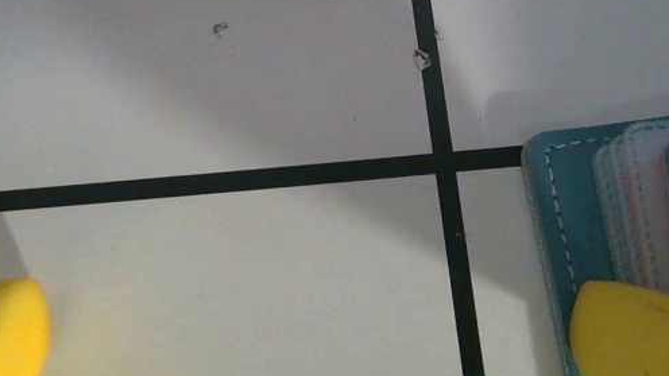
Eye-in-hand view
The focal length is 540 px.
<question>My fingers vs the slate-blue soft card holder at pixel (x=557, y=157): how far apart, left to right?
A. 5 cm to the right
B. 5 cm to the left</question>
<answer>A</answer>
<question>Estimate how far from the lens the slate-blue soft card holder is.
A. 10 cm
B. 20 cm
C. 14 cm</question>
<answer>A</answer>
